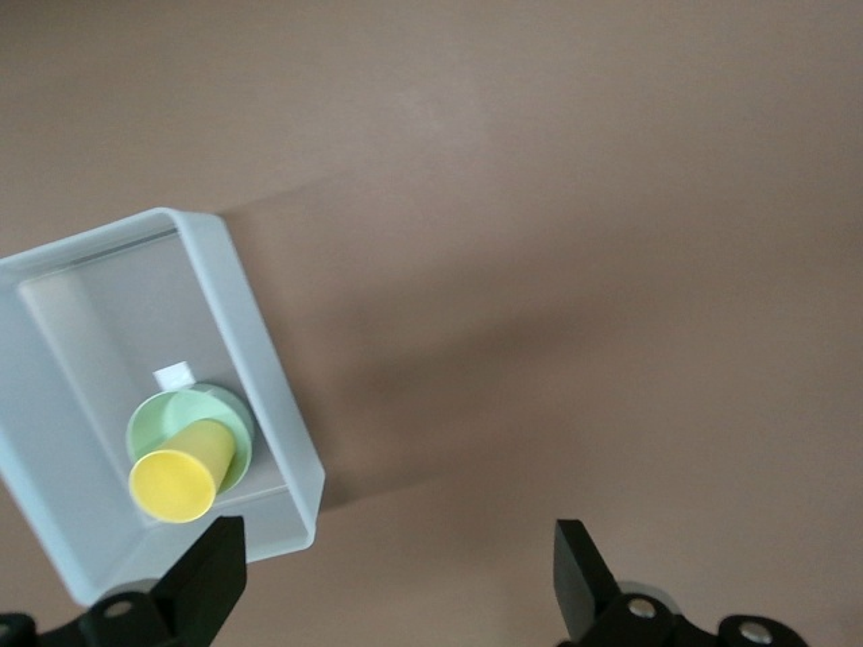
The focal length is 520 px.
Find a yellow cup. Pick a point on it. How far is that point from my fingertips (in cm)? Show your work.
Where the fingertips would meet: pixel (402, 526), depth ~ 16.4 cm
Yellow cup: pixel (175, 481), depth ~ 44.7 cm
Forward = object depth - fingertip depth = 44.7 - 16.4 = 28.3 cm
Right of the fingertips ~ -21.3 cm
Down from the fingertips ~ 6.9 cm
Distance = sqrt(forward**2 + right**2 + down**2) = sqrt(28.3**2 + (-21.3)**2 + 6.9**2) = 36.1 cm
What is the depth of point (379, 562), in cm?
60.4
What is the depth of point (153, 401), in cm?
51.5
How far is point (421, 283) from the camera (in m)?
0.514
